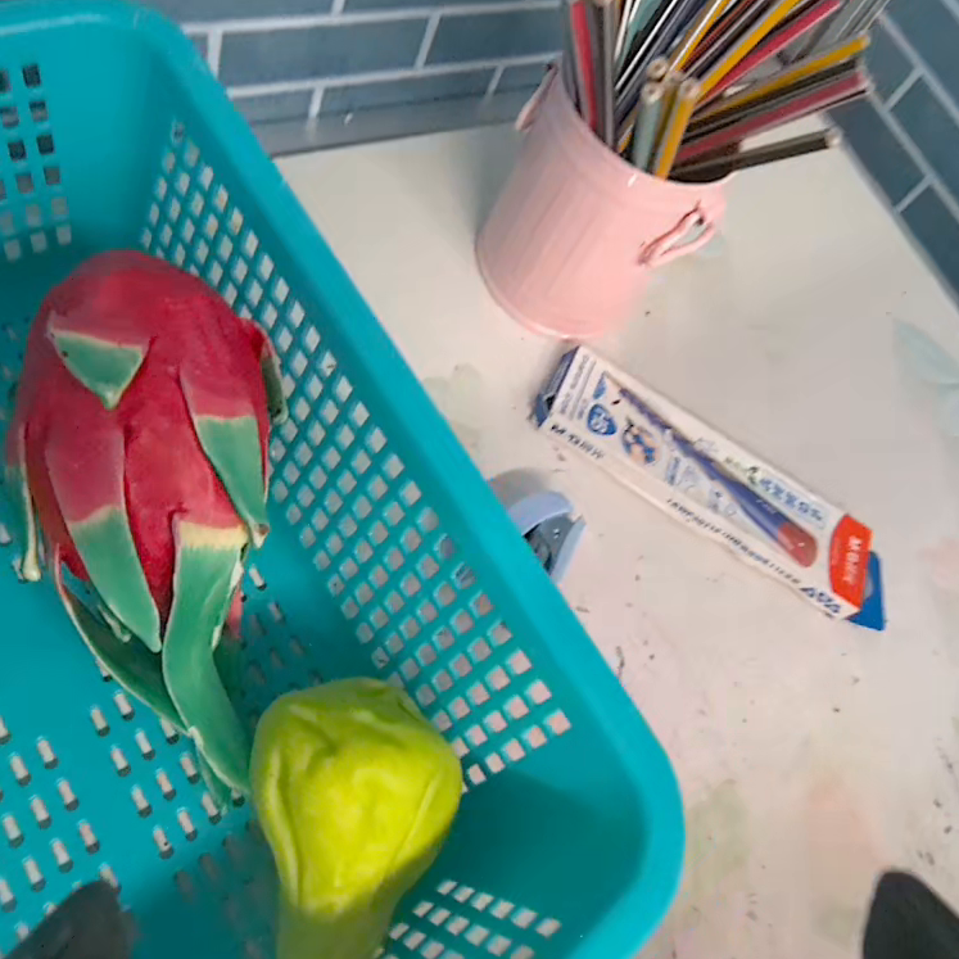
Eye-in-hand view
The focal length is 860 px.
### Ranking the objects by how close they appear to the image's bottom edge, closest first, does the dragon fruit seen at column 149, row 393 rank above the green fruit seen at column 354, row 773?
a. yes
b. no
b.

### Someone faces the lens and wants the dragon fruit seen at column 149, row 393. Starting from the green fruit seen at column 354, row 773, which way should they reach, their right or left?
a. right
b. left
a.

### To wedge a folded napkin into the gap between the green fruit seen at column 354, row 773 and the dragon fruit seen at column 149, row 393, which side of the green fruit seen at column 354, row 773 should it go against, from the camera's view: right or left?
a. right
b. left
b.

